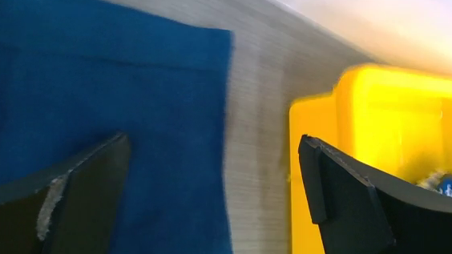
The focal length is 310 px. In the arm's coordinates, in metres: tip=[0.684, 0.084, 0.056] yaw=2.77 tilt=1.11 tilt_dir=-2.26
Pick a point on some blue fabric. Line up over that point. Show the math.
Blue fabric: at (66, 68)
Where the gripper would land: (187, 145)
Offset right in the picture ≈ -0.064 m
Offset up in the picture ≈ 0.034 m
Picture right, in the arm's axes = (cos(yaw), sin(yaw)) = (cos(2.77), sin(2.77)) = (-0.932, 0.363)
Picture up, in the arm's axes = (-sin(yaw), cos(yaw)) = (-0.363, -0.932)
Move = offset right × picture right + offset up × picture up = -0.064 × (-0.932, 0.363) + 0.034 × (-0.363, -0.932) = (0.047, -0.055) m
Goal = tip + move = (0.684, 0.084) + (0.047, -0.055) = (0.731, 0.029) m
Length of the move = √(0.047² + (-0.055)²) = 0.072 m
Lined up before moving (within 0.02 m)? 0.072 ≥ 0.02, so no
